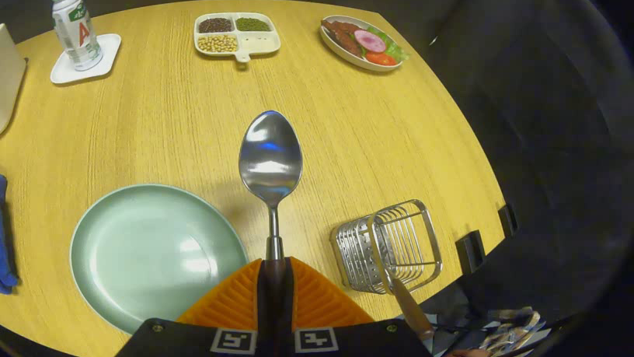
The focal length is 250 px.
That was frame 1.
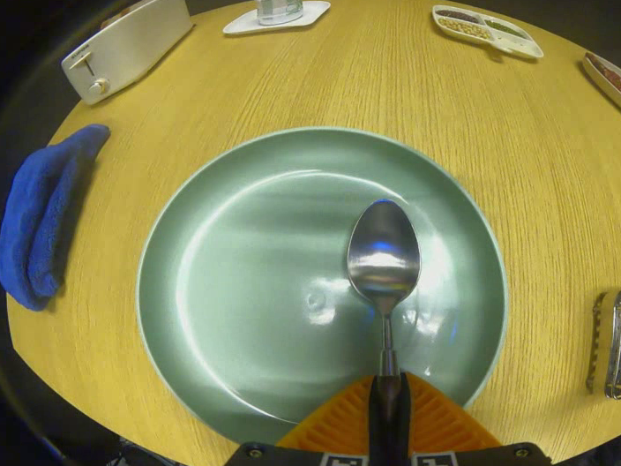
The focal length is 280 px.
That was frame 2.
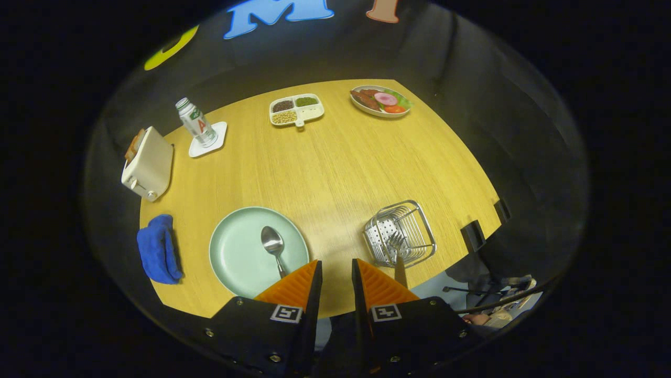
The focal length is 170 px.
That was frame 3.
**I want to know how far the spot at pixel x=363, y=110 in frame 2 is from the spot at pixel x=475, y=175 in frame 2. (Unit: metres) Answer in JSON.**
{"estimate_m": 0.098}

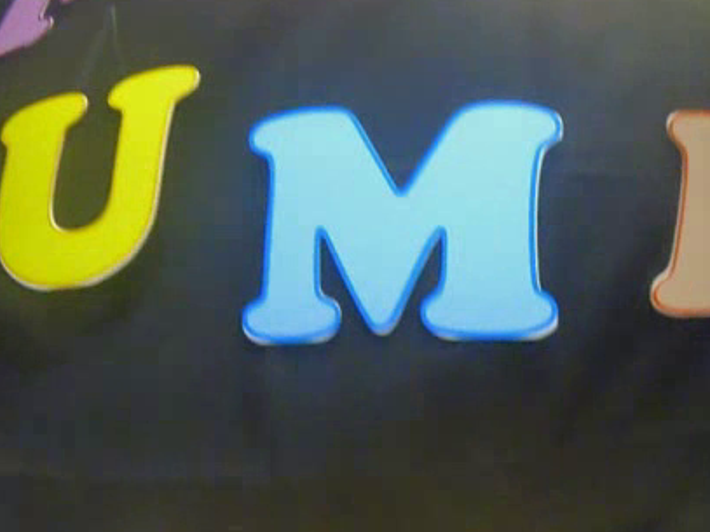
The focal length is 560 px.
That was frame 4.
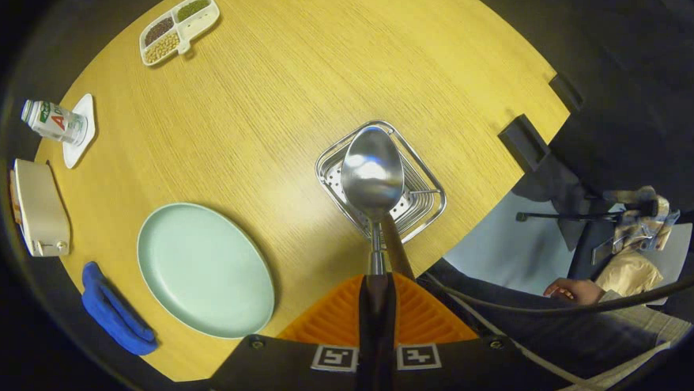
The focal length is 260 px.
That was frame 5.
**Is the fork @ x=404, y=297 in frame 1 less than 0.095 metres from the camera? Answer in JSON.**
{"estimate": false}

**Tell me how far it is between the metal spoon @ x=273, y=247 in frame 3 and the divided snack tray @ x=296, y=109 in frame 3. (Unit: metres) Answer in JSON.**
{"estimate_m": 0.406}

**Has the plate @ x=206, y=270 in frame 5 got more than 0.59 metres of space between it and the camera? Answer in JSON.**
{"estimate": false}

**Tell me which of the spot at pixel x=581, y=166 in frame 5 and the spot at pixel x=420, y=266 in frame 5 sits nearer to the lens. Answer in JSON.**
{"estimate": "spot at pixel x=420, y=266 in frame 5"}

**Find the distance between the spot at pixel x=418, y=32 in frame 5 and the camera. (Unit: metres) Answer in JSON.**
{"estimate_m": 0.286}

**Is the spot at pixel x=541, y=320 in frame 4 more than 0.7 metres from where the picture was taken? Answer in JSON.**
{"estimate": false}

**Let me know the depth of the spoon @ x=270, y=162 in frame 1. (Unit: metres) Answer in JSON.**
{"estimate_m": 0.139}

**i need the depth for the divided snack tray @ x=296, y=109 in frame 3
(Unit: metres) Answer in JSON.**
{"estimate_m": 0.414}

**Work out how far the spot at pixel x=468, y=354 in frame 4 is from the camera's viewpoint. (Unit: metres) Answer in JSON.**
{"estimate_m": 0.560}

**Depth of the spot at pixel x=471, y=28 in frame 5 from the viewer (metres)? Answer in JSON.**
{"estimate_m": 0.287}

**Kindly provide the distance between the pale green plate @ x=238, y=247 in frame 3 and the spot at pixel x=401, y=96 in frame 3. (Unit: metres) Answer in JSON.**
{"estimate_m": 0.679}

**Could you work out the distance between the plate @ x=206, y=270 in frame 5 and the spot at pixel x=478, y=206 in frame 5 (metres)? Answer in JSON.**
{"estimate_m": 0.337}

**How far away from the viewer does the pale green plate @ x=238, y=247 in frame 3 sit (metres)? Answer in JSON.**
{"estimate_m": 0.246}

